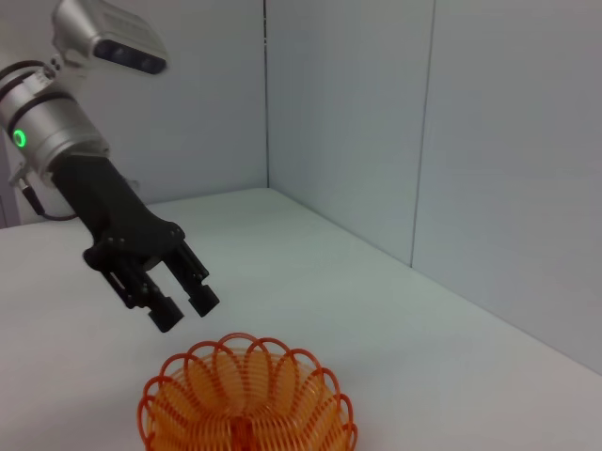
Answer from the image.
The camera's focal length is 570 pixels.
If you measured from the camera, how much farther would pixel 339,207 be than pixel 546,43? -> by 33.0 centimetres
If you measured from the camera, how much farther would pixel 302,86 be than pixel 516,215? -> by 28.7 centimetres
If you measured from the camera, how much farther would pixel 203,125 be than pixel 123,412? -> by 43.5 centimetres
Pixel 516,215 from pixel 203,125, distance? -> Around 52.1 centimetres, point to point.
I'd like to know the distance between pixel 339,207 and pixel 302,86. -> They're about 17.8 centimetres apart.
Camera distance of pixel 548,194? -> That's 47.9 centimetres.
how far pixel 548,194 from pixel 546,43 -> The distance is about 12.1 centimetres.
